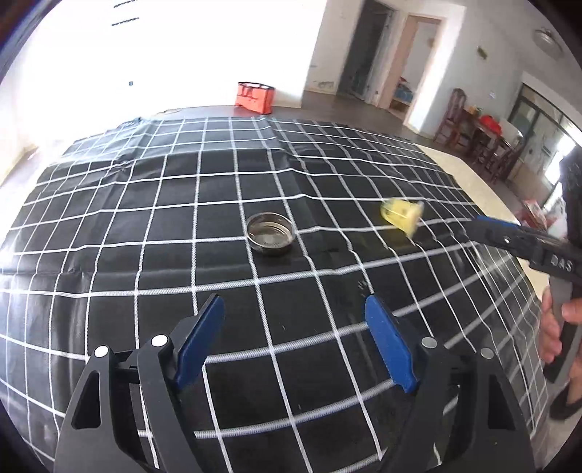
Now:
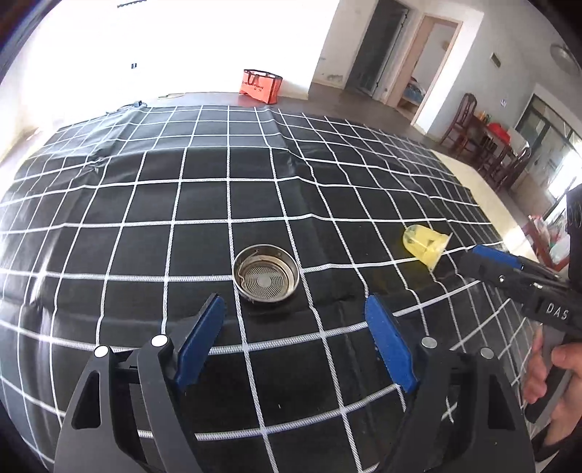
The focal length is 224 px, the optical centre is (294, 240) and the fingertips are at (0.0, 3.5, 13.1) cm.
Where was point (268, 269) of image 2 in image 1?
[271, 231]
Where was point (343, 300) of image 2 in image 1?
[330, 251]
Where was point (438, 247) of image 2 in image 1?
[410, 213]
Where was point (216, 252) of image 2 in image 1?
[231, 222]
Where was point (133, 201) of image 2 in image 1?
[160, 191]
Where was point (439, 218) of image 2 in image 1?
[417, 197]
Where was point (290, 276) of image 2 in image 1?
[288, 234]
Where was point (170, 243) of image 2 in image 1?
[194, 218]
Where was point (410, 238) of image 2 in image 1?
[388, 209]
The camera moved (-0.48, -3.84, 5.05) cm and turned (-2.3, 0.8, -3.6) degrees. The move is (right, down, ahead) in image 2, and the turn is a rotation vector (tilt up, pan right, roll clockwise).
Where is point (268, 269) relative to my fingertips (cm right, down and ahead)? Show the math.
Same point in image 1: (271, 231)
Lens distortion: small
Corrected for the turn = (271, 231) rotated by (2.3, -0.8, 3.6) degrees = (269, 220)
Shift in y = 220 - 269 = -49 px
Pixels from centre = 220 - 240 = -20 px
Depth = (focal length × move down - pixels from centre × move ahead) / shift = (224 × (-3.84) - (-20) × 5.05) / (-49) = (-860.16 - (-101)) / (-49) = -759.16 / (-49) = 15.5 cm
Right of the camera = (x - centre x) × depth / focal length = (268 - 294) × 15.5 / 224 = -1.8 cm
Down from the camera = (y - centre y) × depth / focal length = (269 - 240) × 15.5 / 224 = 2.0 cm
Offset = (right, down, depth) - fingertips = (-1.8, 2.0, 15.5) - (0.0, 3.5, 13.1) = (-1.8, -1.5, 2.4) cm
Would closing now pinch that exact spot? no
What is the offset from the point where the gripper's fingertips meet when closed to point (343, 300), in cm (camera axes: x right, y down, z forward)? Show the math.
Same point in image 1: (330, 251)
Lens distortion: small
Corrected for the turn = (330, 251) rotated by (2.3, -0.8, 3.6) degrees = (326, 244)
Shift in y = 244 - 300 = -56 px
Pixels from centre = 244 - 240 = 4 px
Depth = (focal length × move down - pixels from centre × move ahead) / shift = (224 × (-3.84) - 4 × 5.05) / (-56) = (-860.16 - 20.2) / (-56) = -880.36 / (-56) = 15.7 cm
Right of the camera ≈ 3.6 cm
Down from the camera ≈ 4.4 cm
Offset = (right, down, depth) - fingertips = (3.6, 4.4, 15.7) - (0.0, 3.5, 13.1) = (3.6, 0.9, 2.6) cm
Would closing now pinch that exact spot? no
